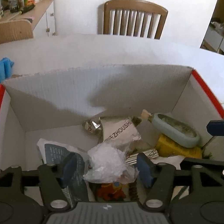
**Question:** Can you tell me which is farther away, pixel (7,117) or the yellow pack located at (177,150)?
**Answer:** yellow pack located at (177,150)

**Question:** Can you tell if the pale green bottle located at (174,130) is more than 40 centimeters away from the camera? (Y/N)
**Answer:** N

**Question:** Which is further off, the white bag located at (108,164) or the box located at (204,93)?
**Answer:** box

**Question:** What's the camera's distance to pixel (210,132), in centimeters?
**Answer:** 16.1

